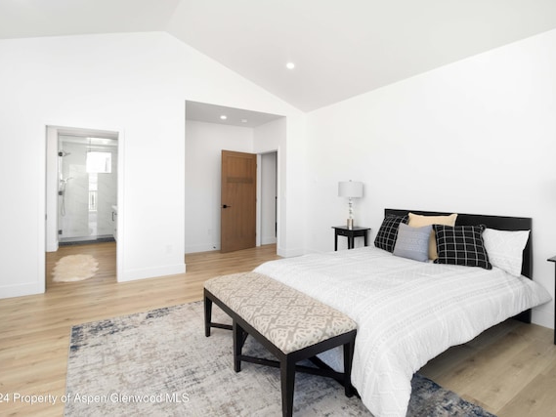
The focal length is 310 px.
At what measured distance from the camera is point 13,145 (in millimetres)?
3557

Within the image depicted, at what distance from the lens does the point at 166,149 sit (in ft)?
14.6

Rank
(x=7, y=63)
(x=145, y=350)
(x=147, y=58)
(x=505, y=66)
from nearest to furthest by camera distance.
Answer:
(x=145, y=350)
(x=505, y=66)
(x=7, y=63)
(x=147, y=58)

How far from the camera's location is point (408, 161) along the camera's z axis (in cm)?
395

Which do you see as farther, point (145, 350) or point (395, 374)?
point (145, 350)

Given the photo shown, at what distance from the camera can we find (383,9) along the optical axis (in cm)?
294

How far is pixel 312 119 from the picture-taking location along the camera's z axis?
5.62 m

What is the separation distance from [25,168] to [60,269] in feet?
6.27

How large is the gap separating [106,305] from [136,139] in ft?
7.12

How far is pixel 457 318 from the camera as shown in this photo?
2.01 metres

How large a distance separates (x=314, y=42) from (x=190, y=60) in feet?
6.29

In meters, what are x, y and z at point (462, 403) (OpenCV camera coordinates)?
(1.05, 1.11, 1.72)

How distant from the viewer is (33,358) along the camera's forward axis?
227cm

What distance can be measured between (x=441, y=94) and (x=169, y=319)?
3798 millimetres

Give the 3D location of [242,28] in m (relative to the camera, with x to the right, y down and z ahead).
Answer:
(-0.43, -2.22, 3.83)

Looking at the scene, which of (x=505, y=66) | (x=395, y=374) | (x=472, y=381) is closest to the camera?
(x=395, y=374)

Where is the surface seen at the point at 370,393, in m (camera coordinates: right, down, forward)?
(0.48, 0.96, 1.59)

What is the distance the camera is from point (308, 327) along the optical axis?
1615 millimetres

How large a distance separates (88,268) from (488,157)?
18.4 ft

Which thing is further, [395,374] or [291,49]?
[291,49]

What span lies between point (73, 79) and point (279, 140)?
321 centimetres

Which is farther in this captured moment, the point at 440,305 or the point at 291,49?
the point at 291,49

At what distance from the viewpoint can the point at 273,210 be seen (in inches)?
281
